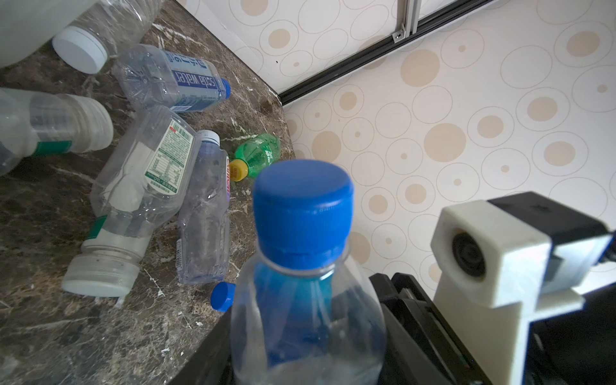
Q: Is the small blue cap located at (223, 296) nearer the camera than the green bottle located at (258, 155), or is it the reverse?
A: small blue cap
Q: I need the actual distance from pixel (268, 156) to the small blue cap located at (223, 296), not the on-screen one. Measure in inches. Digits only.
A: 9.0
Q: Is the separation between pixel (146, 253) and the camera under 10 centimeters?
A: no
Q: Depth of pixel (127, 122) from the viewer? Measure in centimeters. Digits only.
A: 23.7
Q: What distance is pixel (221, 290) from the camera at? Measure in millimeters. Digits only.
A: 257
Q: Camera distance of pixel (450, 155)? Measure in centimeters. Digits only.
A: 61.6
